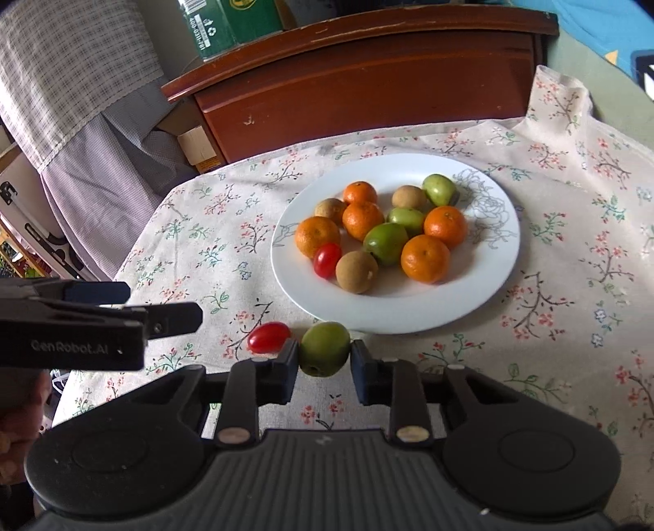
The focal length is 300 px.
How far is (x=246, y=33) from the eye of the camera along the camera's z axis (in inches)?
9.74

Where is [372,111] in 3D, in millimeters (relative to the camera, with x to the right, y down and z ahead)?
(59, -197, 325)

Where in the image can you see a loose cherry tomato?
[268, 338]

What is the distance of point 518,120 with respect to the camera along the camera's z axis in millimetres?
286

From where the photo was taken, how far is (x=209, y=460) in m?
0.049

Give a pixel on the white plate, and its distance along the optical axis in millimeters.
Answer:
(496, 261), 185 millimeters

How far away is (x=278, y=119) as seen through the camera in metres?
0.345

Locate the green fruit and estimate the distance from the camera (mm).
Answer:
(324, 349), 132 mm

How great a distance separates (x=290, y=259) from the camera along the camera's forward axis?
0.795ft

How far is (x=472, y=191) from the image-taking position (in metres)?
0.236

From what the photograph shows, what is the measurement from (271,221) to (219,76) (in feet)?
0.627

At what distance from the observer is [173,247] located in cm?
33.5

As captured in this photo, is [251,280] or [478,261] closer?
[478,261]

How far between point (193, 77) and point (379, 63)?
8.65 inches

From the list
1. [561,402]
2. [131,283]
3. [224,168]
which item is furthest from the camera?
[224,168]

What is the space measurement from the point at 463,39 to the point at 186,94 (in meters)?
0.336

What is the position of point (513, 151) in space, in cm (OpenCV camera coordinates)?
(21.0, -13.6, 26.8)

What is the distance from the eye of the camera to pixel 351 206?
23.3 cm

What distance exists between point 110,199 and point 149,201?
0.095 meters

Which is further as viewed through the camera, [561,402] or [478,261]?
[478,261]
